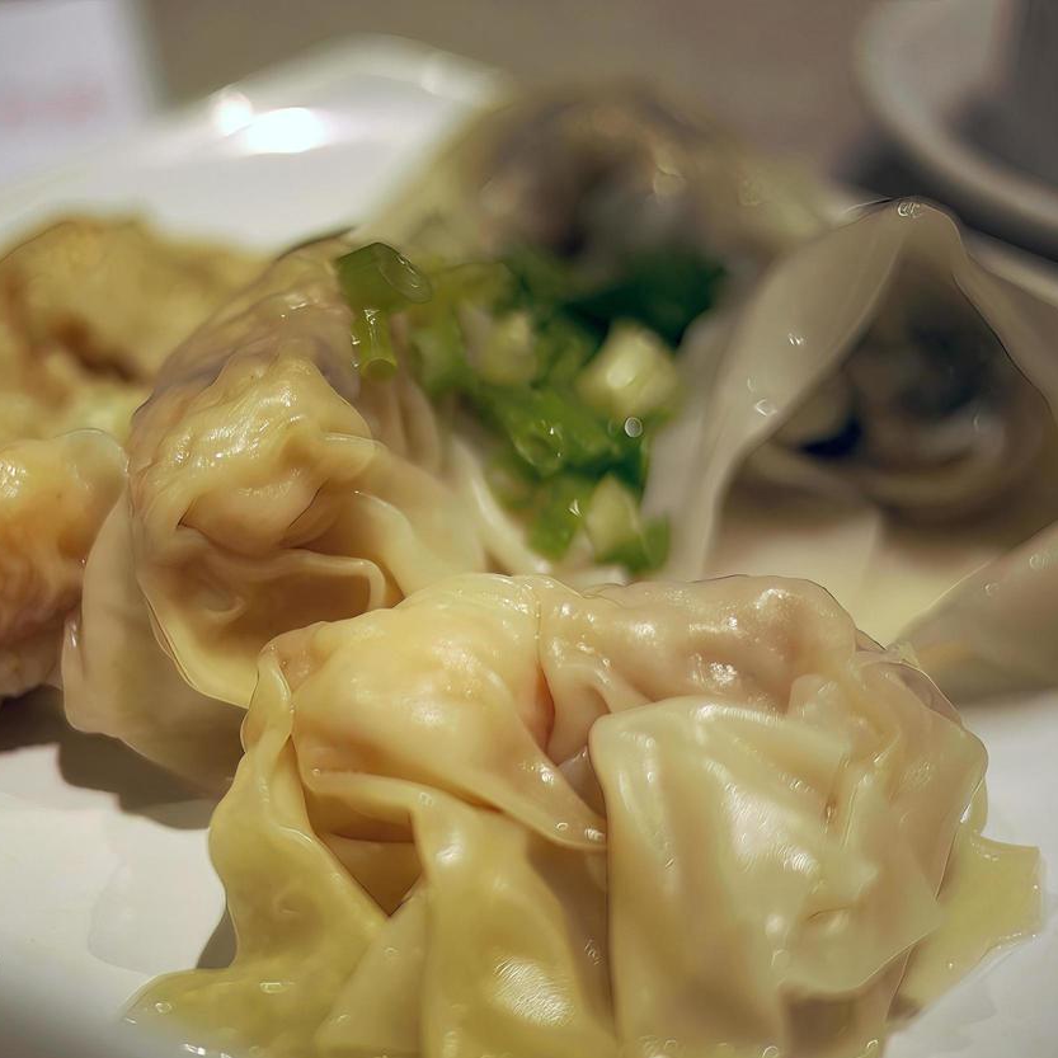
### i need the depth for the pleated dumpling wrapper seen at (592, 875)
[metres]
0.161 metres

